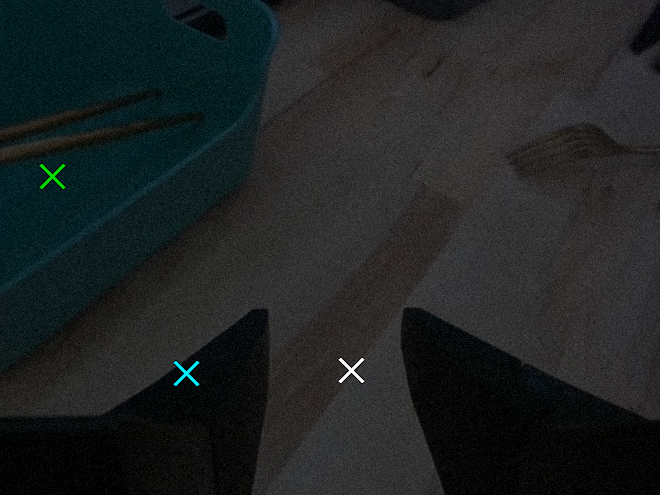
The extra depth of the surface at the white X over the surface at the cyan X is 110 mm.
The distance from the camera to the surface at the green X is 225 mm.
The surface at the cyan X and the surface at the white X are 118 mm apart.
